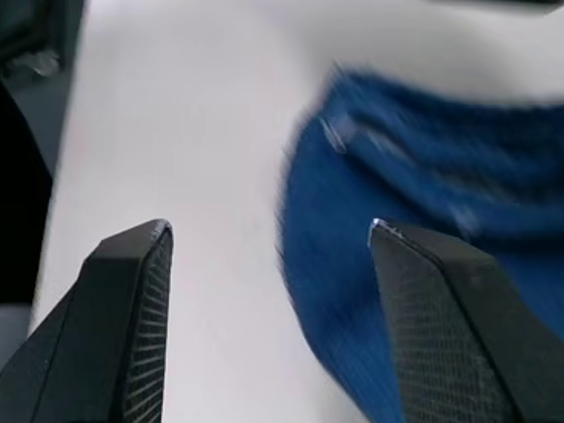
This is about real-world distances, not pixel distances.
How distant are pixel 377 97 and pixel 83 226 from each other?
12.0 cm

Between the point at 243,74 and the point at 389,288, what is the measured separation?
0.555 ft

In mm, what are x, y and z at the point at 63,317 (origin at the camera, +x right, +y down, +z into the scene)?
(-25, 12, 67)

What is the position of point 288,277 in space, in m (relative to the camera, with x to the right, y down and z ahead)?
(0.001, 0.020, 0.182)

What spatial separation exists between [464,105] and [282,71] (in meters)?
0.08

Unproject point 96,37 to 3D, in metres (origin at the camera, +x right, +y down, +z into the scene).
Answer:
(-0.099, -0.092, 0.307)

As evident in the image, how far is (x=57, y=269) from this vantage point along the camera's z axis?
0.22 metres

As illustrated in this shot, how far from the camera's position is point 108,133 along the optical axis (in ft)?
0.84

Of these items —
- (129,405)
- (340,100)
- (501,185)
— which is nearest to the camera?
(129,405)

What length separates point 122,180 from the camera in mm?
236

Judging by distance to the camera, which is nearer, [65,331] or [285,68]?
[65,331]

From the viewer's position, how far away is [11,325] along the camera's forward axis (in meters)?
0.36

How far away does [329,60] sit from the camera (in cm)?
23.4

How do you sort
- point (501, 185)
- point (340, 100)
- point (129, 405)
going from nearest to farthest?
point (129, 405), point (501, 185), point (340, 100)

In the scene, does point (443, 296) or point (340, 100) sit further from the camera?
point (340, 100)

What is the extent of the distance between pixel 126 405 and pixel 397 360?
0.146 ft

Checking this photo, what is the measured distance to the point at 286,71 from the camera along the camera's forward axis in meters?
0.24

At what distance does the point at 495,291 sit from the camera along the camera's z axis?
2.90 inches

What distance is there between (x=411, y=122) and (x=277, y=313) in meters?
0.07

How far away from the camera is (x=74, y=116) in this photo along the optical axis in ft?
0.90

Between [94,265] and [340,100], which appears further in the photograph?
[340,100]

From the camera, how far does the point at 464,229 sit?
0.17m
